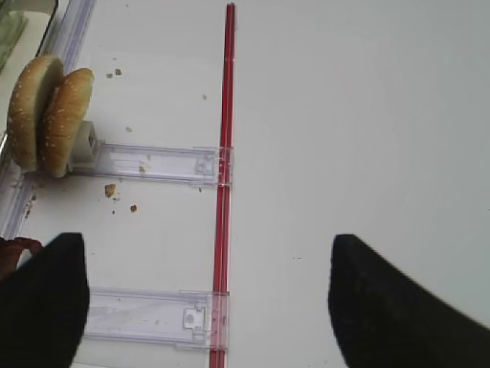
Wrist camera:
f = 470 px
Where in the image can you see a white table? Don't guess: give "null" if it isn't shown.
(x=360, y=117)
Locate any bun halves with one point. Don't guess: give "null" if it isn't shown.
(x=49, y=122)
